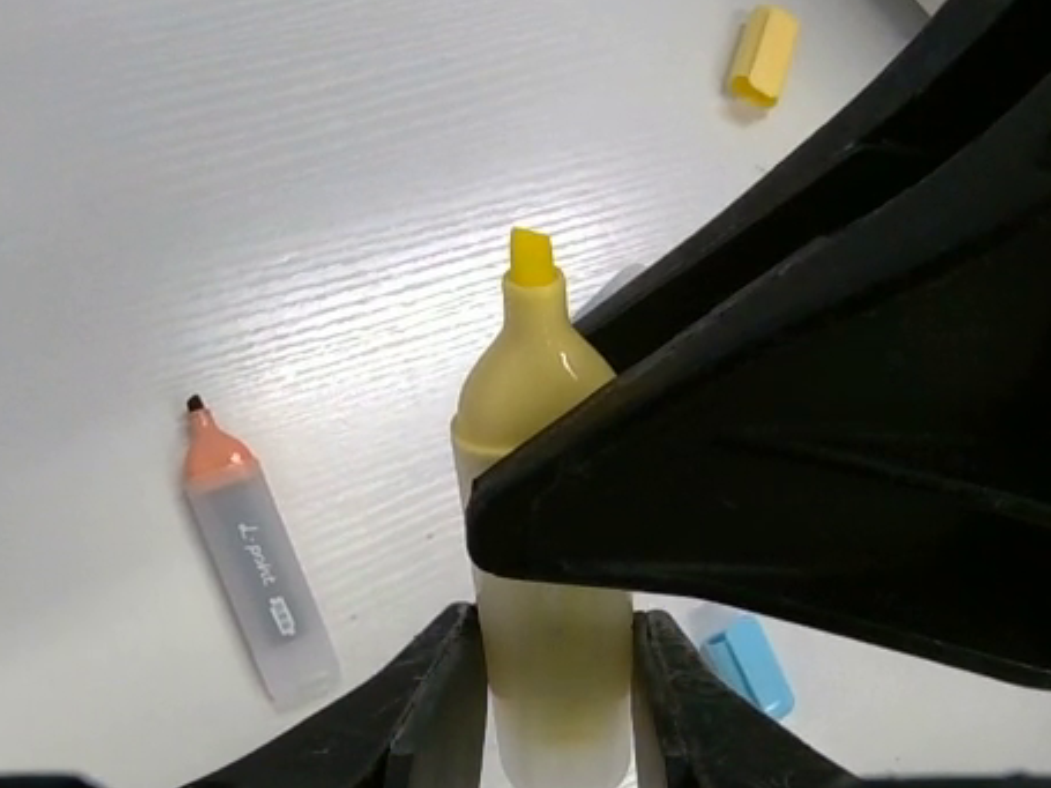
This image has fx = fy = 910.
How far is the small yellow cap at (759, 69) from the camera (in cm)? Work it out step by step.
Actual span ≈ 4.2 cm
Edge pixels: (748, 103), (779, 9)
Span in the image = √((779 − 748)² + (103 − 9)²) = 99 px
Depth = focal length × actual span / span in the image = 910 × 4.2 / 99 = 38.6 cm
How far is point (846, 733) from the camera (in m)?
0.373
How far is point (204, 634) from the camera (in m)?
0.286
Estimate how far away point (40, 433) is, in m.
0.274
